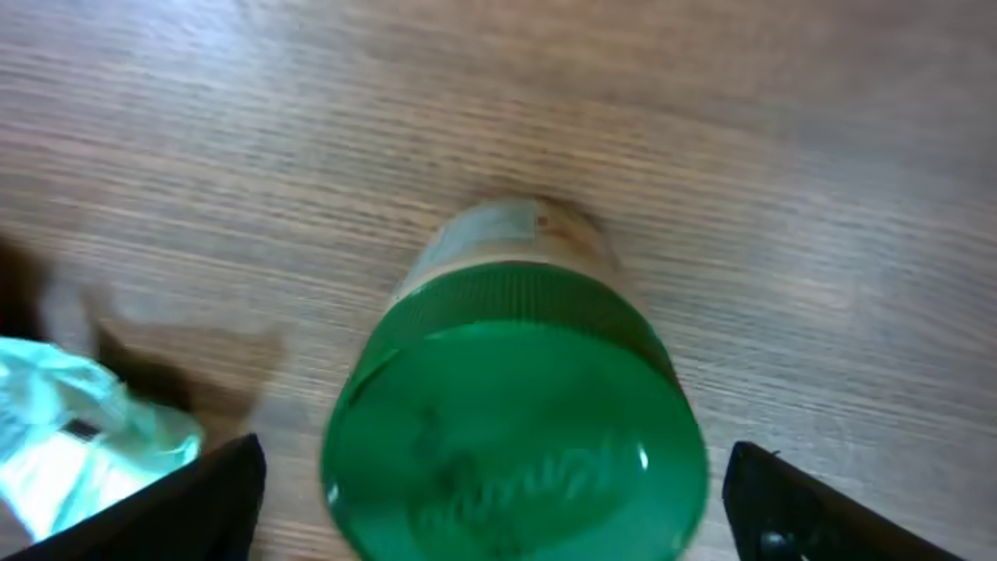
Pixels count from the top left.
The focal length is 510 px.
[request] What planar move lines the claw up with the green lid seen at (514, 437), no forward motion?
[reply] Right: 3 millimeters / up: 20 millimeters.
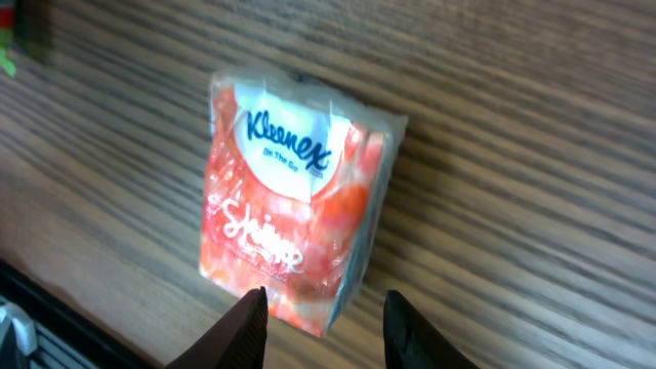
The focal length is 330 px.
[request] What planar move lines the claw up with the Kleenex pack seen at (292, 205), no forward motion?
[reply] Left: 9 millimeters / up: 26 millimeters.
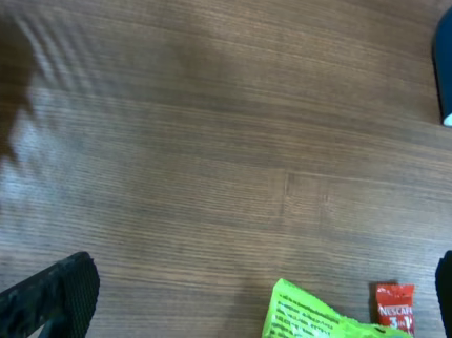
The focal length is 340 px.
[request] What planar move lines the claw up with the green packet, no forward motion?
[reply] Right: 34 millimeters / down: 145 millimeters.
